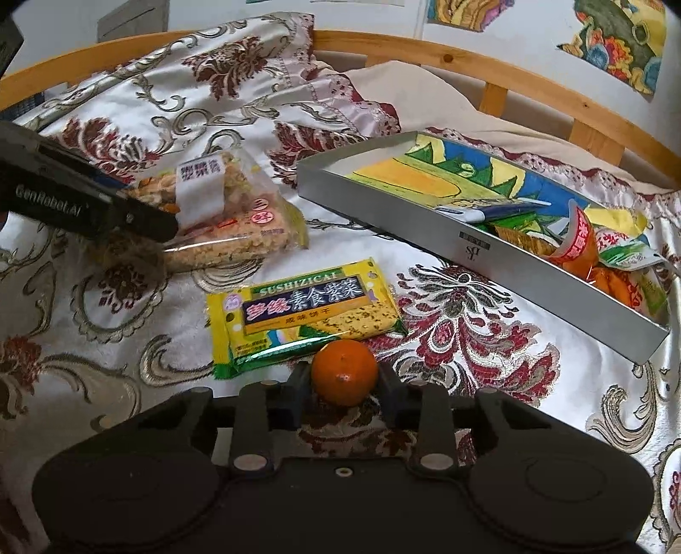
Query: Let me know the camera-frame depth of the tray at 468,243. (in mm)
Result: 212 mm, roughly.
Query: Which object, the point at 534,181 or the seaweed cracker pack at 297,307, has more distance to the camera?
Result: The point at 534,181 is further.
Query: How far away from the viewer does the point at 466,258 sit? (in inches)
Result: Somewhere near 8.6 in.
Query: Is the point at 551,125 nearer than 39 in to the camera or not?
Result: Yes.
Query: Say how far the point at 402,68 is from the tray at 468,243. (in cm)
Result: Best guess: 49.3 cm.
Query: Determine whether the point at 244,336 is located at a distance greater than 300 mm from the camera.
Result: No.
